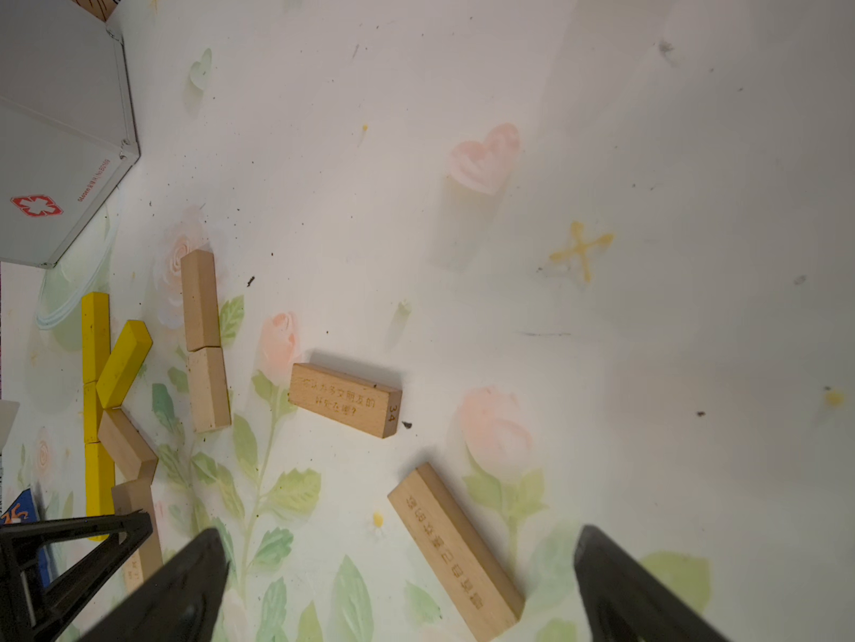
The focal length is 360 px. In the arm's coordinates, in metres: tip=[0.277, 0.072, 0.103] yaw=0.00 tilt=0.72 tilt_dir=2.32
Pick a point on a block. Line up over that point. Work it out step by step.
Block: pixel (480, 589)
Where the gripper would land: (502, 452)
Offset right in the image ≈ -0.007 m
Offset up in the image ≈ -0.056 m
Image right, in the arm's axes = (cos(yaw), sin(yaw)) = (cos(0.00), sin(0.00)) = (1.000, 0.000)
Image up, in the arm's axes = (-sin(yaw), cos(yaw)) = (0.000, 1.000)
Move = offset right * image right + offset up * image up = -0.007 * (1.000, 0.000) + (-0.056) * (0.000, 1.000) = (-0.007, -0.056) m
Goal = tip + move = (0.277, 0.072) + (-0.007, -0.056) = (0.270, 0.016) m
Length of the move = sqrt((-0.007)^2 + (-0.056)^2) = 0.056 m
Lined up to begin with (within 0.02 m)? 0.056 >= 0.02, so no
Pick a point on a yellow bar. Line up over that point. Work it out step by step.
Yellow bar: pixel (131, 349)
Where the gripper would land: (502, 452)
Offset right in the image ≈ -0.344 m
Offset up in the image ≈ 0.048 m
Image right, in the arm's axes = (cos(yaw), sin(yaw)) = (cos(0.00), sin(0.00)) = (1.000, 0.000)
Image up, in the arm's axes = (-sin(yaw), cos(yaw)) = (0.000, 1.000)
Move = offset right * image right + offset up * image up = -0.344 * (1.000, 0.000) + 0.048 * (0.000, 1.000) = (-0.344, 0.048) m
Goal = tip + move = (0.277, 0.072) + (-0.344, 0.048) = (-0.067, 0.120) m
Length of the move = sqrt((-0.344)^2 + 0.048^2) = 0.347 m
Lined up to begin with (within 0.02 m)? 0.347 >= 0.02, so no
